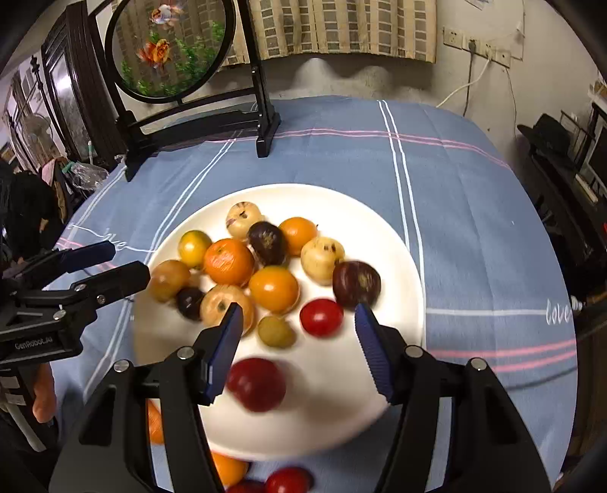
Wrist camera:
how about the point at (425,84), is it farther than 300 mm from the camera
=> Yes.
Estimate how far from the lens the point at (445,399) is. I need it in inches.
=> 4.9
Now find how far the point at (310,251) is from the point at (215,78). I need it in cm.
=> 111.3
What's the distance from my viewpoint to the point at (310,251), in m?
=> 0.187
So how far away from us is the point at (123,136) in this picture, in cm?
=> 37.7
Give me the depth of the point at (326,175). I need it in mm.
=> 296
